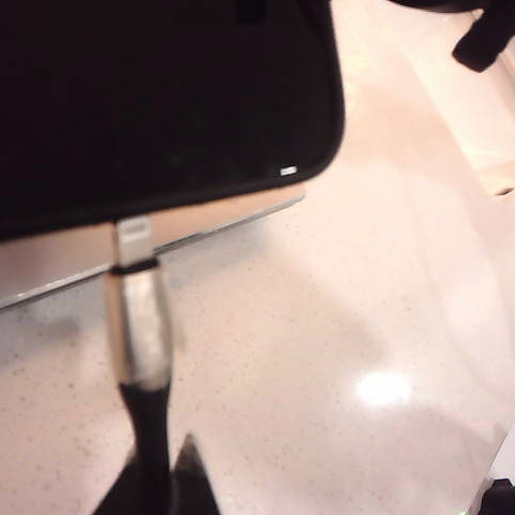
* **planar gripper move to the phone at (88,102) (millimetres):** left by 7, up by 66
